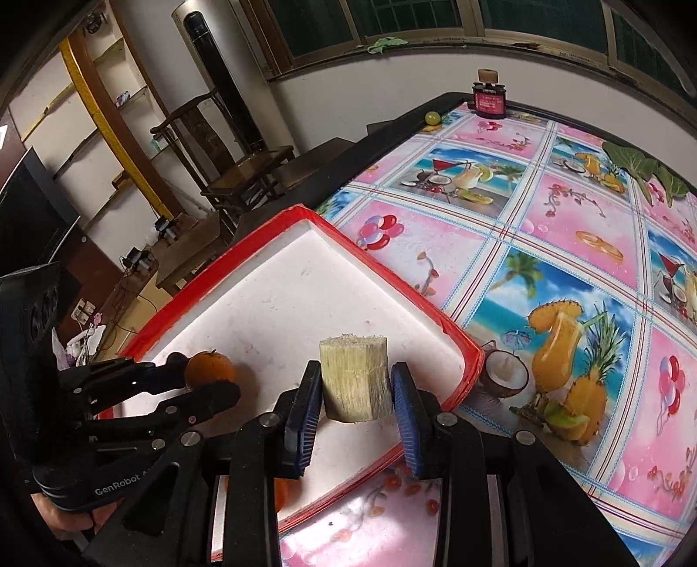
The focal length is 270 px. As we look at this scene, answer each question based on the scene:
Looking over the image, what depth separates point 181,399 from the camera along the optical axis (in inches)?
4.64

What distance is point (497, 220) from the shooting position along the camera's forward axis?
20.6cm

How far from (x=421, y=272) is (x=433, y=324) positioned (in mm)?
57

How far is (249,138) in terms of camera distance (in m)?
1.367

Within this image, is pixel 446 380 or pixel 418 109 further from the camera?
pixel 418 109

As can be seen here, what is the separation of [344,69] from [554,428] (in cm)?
165.5

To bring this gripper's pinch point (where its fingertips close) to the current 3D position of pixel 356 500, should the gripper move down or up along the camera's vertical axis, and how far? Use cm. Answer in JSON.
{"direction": "down", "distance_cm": 7.7}

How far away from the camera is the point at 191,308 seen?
0.722ft

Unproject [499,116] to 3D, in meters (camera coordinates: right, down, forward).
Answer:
(0.242, -0.310, 0.326)

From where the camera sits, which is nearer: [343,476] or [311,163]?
[343,476]

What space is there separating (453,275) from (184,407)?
0.648 ft

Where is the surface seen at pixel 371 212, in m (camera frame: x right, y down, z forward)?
(0.016, -0.087, 0.255)

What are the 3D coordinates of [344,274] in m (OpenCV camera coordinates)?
(-0.009, -0.020, 0.209)

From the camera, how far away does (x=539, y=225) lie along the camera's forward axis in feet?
0.626

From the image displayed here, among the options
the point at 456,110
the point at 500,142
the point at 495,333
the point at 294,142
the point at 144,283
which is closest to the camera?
the point at 495,333

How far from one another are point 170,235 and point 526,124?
5.726ft

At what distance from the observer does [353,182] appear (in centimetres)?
30.0

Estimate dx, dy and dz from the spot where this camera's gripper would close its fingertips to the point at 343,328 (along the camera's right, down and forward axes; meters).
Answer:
(-0.010, -0.017, 0.053)

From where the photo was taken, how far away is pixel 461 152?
28.5 centimetres

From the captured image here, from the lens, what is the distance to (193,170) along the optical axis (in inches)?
46.39

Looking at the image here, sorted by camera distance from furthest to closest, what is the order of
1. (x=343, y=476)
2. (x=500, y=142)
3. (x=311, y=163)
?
1. (x=311, y=163)
2. (x=500, y=142)
3. (x=343, y=476)

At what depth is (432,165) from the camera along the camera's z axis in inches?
11.04

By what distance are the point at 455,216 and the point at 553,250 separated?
9.3 centimetres

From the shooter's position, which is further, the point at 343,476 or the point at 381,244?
the point at 381,244

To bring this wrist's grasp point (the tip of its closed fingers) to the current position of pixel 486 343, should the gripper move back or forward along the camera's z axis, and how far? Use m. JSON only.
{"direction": "forward", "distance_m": 0.025}

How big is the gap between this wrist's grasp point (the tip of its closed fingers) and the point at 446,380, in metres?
0.056

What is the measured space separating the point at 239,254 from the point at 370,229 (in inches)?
4.82
